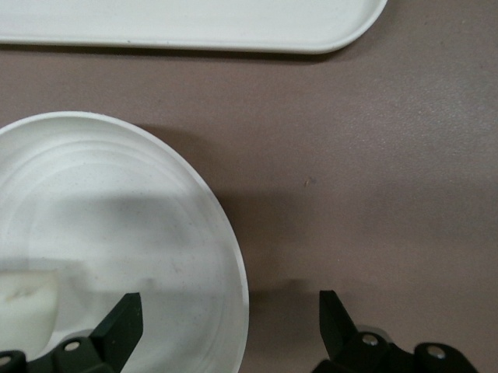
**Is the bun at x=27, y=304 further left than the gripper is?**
yes

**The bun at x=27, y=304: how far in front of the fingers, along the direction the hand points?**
2 cm

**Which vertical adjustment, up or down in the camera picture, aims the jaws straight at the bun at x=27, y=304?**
down

